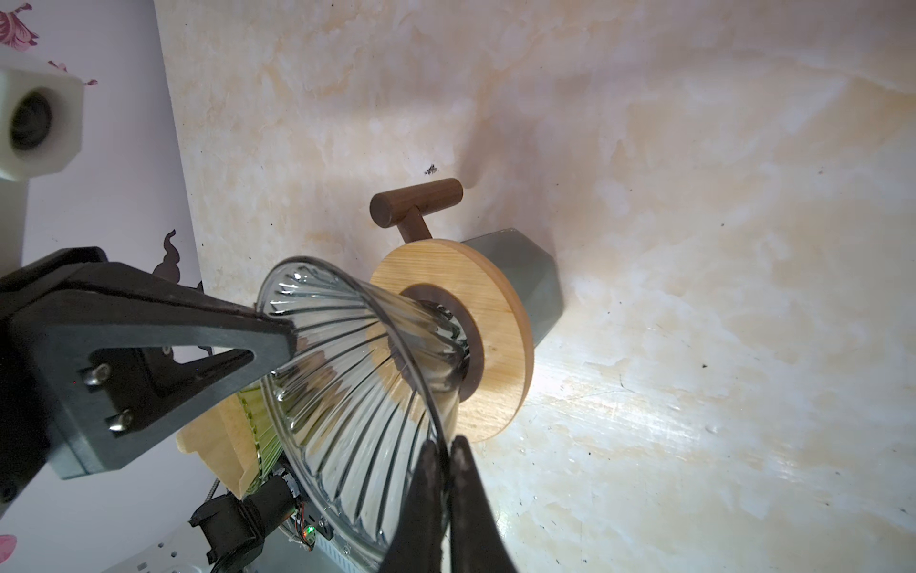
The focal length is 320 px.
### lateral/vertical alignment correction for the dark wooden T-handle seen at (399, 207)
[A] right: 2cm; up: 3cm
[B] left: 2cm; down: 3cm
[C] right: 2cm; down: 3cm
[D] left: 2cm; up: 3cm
D

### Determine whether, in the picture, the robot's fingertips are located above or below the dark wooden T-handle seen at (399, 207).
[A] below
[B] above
A

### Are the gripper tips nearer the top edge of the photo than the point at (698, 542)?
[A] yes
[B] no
A

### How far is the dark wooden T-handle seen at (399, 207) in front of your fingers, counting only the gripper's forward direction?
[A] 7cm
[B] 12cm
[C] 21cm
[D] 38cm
B

